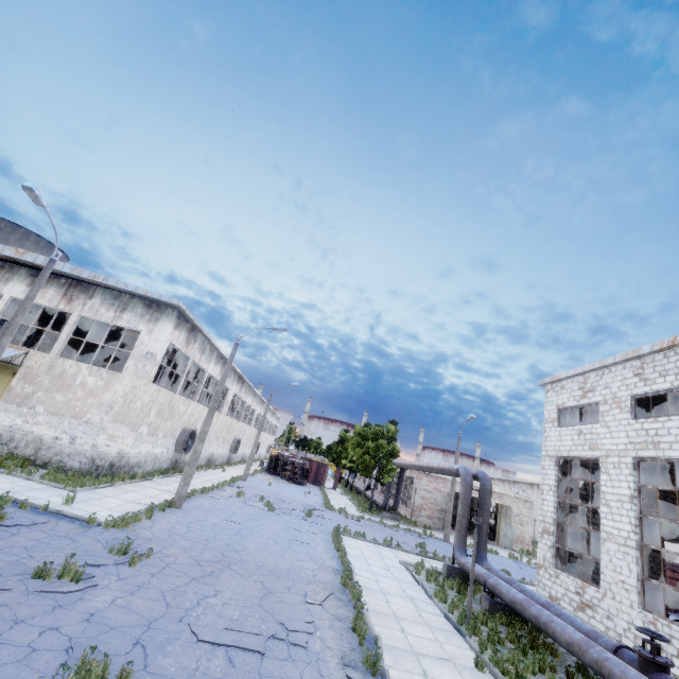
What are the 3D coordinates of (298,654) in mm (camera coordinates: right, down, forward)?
(-868, 6681, 7211)

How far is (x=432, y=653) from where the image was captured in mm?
8750

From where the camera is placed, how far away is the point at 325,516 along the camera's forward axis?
81.6 feet

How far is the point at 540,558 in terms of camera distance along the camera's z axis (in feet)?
55.6

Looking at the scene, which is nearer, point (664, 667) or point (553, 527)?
point (664, 667)

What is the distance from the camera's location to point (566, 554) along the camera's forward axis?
16.7 m

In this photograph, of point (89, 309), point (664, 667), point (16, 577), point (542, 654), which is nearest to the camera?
point (16, 577)

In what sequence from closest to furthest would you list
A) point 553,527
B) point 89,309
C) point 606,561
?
point 606,561, point 553,527, point 89,309

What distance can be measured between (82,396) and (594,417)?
1119 inches

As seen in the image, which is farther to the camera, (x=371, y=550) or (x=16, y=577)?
(x=371, y=550)

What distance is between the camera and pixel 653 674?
7934mm

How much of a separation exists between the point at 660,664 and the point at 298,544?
1218 cm

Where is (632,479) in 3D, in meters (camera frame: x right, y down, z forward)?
(11.47, 5.45, 13.27)

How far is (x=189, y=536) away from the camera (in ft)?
41.8

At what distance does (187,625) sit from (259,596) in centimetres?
262

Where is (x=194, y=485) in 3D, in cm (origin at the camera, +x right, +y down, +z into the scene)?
(-992, 1000, 2327)

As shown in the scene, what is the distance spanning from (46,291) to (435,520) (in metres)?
37.1

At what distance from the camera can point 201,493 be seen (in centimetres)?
2097

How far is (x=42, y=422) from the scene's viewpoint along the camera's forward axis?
17.5 meters

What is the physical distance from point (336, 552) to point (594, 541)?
13.3m

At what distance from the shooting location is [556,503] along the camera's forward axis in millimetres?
17047

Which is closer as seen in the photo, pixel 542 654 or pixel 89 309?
pixel 542 654

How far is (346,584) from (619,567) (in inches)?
411
